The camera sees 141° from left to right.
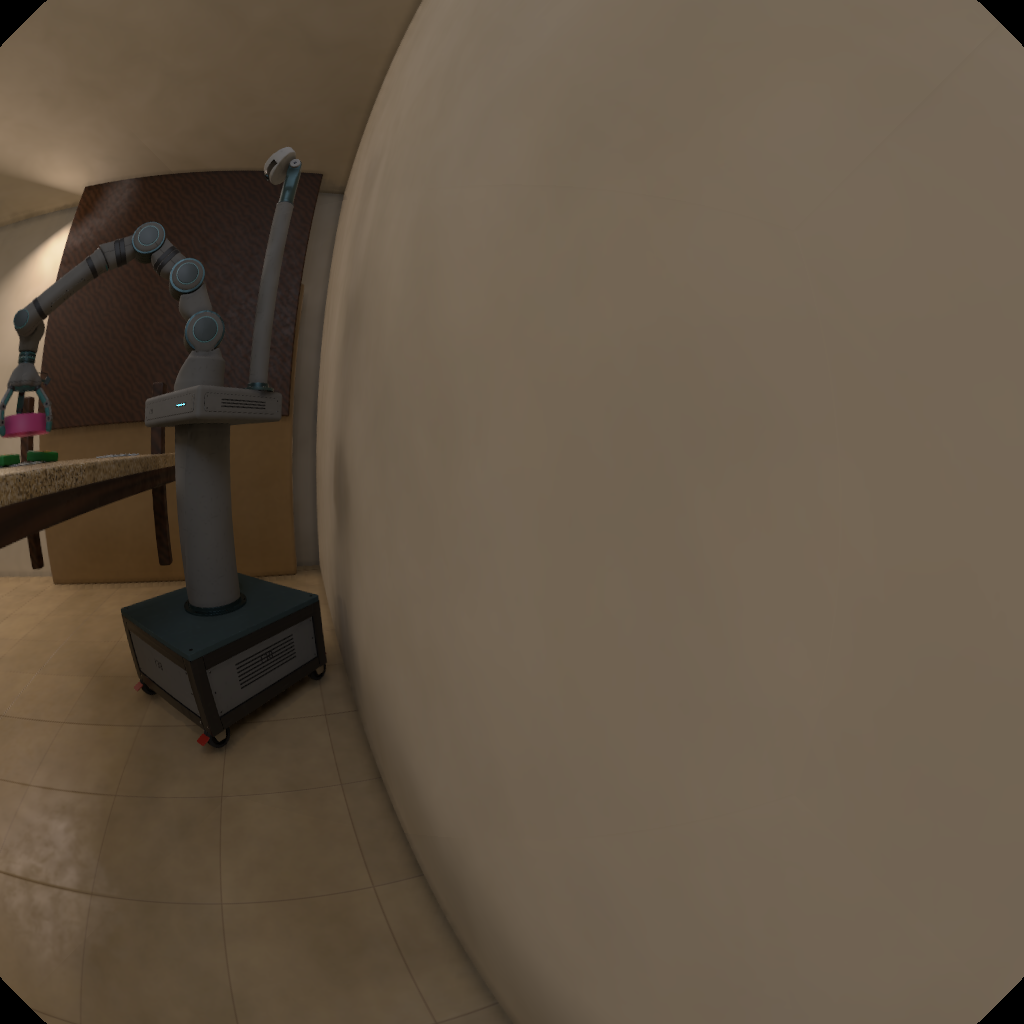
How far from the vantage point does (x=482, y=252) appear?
224 mm

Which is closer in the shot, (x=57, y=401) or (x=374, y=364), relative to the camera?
(x=374, y=364)

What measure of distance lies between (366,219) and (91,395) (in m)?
2.094

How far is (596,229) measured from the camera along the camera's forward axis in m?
0.135

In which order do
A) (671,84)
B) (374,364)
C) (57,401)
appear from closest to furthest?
(671,84), (374,364), (57,401)

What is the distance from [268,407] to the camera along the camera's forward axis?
3.075ft

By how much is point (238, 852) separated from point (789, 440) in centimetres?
100.7

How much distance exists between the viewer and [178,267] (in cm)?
72.7

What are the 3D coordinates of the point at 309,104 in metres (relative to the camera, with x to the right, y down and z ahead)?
(-0.984, -1.980, 1.150)

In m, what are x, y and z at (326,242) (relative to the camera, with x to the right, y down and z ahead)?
(-1.192, -1.732, 2.106)

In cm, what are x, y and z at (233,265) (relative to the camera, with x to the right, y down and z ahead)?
(-156.8, -138.8, 169.0)

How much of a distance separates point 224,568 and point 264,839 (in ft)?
2.361

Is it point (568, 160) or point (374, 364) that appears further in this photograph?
point (374, 364)

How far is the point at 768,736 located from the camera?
0.085 metres

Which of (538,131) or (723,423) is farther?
(538,131)

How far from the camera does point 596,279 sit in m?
0.139

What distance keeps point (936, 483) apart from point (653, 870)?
16.3 centimetres

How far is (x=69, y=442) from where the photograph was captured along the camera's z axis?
1377 mm

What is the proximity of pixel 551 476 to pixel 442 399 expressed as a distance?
0.147 meters

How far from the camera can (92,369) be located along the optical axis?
1371mm

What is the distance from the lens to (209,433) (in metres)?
0.887

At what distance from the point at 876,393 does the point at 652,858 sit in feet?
0.560

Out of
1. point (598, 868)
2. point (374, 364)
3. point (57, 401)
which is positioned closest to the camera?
point (598, 868)
